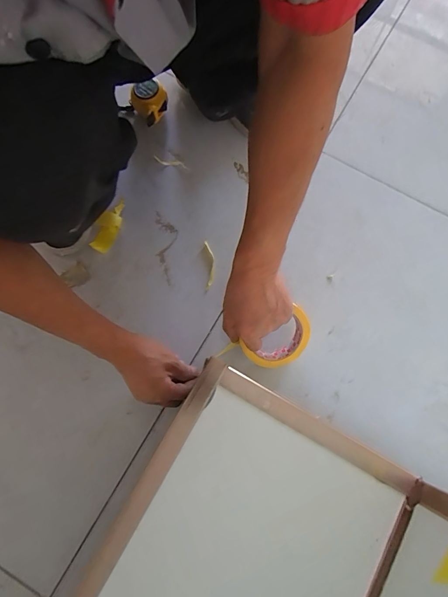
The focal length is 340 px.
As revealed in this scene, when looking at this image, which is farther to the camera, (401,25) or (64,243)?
(401,25)

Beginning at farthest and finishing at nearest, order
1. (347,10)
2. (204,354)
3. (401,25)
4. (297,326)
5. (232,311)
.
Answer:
(401,25) > (204,354) > (297,326) > (232,311) > (347,10)

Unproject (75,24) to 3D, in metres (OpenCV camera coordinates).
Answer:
(-0.090, -0.166, 0.205)

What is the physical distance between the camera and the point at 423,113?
68.4cm

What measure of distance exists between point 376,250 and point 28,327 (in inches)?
22.89

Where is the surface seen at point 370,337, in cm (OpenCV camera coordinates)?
(23.3, 6.2, 54.1)

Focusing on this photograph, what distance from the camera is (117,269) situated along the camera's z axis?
559 millimetres

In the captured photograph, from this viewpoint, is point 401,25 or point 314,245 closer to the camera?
point 314,245

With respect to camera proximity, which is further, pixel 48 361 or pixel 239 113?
pixel 239 113

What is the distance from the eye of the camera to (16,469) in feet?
1.584

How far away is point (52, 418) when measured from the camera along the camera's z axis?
50.2 centimetres

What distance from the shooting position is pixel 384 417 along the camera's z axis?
1.675 ft

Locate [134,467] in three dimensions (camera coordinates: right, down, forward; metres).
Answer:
(-0.127, 0.240, 0.482)

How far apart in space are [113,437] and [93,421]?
0.039m

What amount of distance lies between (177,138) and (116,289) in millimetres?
308

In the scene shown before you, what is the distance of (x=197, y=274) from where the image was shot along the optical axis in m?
0.557

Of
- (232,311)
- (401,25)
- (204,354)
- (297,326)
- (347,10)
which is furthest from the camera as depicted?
(401,25)

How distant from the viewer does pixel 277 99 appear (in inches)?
11.73

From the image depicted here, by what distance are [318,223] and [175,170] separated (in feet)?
0.886

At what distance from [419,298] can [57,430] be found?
1.985 feet

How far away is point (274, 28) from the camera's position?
27.3 centimetres

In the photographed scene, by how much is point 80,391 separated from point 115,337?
15.8 cm

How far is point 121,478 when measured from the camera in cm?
47.9
